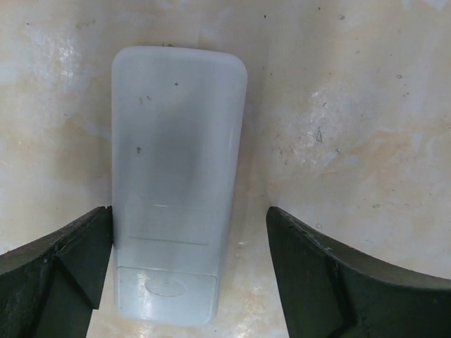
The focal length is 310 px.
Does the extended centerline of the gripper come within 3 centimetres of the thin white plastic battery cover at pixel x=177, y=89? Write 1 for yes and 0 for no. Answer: 0
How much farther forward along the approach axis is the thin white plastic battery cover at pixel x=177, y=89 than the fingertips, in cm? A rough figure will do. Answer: Roughly 2 centimetres ahead of the tips.
